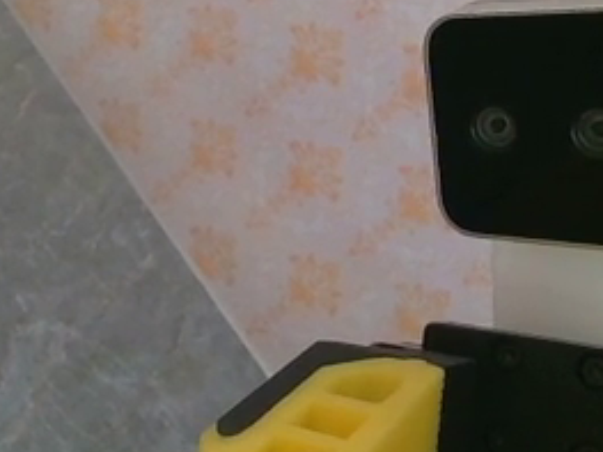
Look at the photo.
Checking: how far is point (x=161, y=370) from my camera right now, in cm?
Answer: 60.6 cm
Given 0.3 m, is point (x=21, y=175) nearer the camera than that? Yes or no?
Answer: No
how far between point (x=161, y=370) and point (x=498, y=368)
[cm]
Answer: 46.4 cm
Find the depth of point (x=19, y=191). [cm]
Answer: 60.2 cm
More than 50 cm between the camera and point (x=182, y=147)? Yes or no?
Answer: Yes
